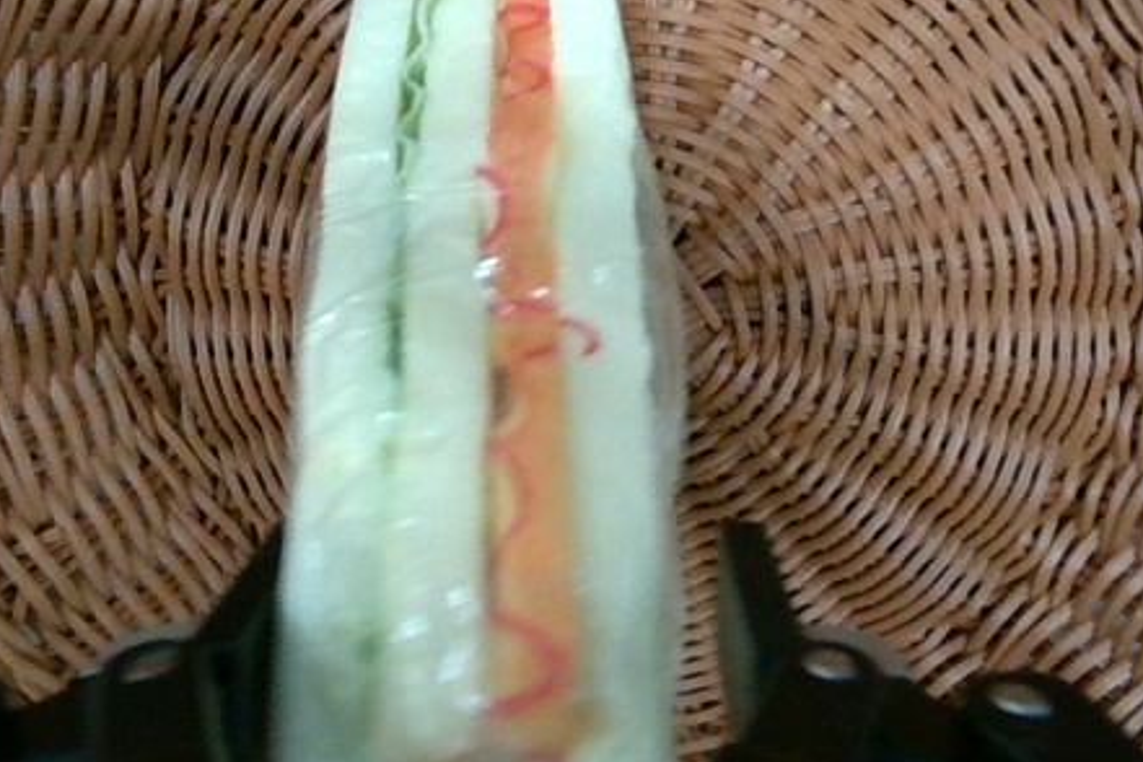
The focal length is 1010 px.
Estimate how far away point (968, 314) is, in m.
0.210
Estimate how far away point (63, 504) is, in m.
0.213
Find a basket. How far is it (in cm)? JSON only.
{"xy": [1009, 125], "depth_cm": 20.1}
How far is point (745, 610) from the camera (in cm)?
12.7
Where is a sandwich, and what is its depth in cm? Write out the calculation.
Position in the image: (478, 384)
Edges: (295, 375), (681, 380)
Span in pixels = √((681 - 295)² + (380 - 375)²) = 386 px
Real span ≈ 5.7 cm
Distance = focal length × real span / span in pixels = 1010 × 5.7 / 386 = 14.9 cm
